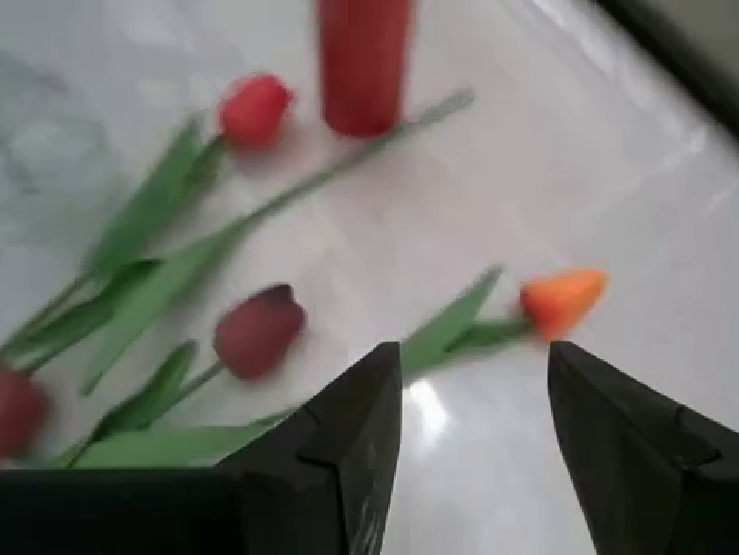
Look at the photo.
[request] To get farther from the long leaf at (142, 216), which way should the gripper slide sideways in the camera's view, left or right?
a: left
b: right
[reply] b
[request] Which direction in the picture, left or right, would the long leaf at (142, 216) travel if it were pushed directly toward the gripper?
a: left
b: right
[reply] b
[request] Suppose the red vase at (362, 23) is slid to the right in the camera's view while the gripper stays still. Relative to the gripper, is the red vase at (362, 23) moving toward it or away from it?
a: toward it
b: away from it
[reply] a
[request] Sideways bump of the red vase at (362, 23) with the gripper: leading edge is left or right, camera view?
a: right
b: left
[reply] b
